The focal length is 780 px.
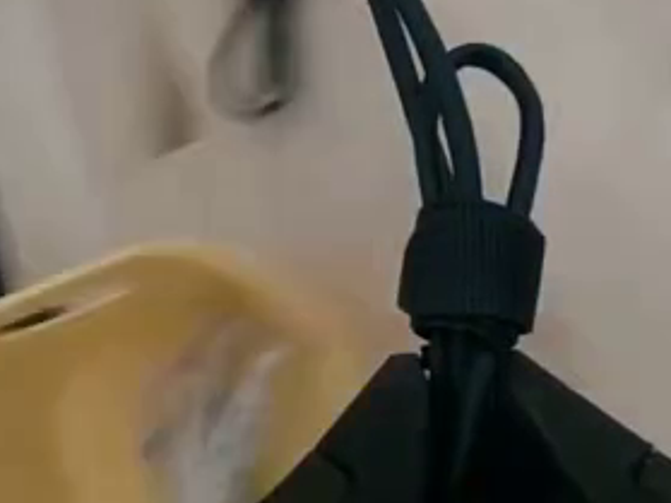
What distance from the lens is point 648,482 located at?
6.5 centimetres

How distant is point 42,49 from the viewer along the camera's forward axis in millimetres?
295

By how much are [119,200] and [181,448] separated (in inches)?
3.56

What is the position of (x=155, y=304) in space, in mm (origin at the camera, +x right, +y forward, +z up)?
(-58, 255, -17)

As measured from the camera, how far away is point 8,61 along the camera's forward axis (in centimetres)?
30.1

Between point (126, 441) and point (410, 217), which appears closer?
point (410, 217)

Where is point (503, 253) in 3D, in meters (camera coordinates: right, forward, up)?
(0.020, 0.092, 0.000)

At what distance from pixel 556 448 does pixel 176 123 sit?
22.5 cm

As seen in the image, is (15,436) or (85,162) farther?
(85,162)

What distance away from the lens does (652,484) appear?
65 millimetres

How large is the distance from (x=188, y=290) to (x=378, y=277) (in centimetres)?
6.1

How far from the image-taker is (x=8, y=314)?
0.741ft

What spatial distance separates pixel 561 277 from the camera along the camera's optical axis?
0.746ft

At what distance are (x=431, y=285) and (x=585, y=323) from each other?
0.15 m

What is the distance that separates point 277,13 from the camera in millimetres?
254

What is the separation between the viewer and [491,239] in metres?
0.09

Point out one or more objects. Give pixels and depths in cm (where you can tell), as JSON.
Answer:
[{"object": "yellow bin", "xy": [13, 412], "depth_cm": 25.8}, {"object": "bundled black USB cable", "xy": [448, 126]}]

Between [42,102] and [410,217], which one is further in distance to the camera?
[42,102]
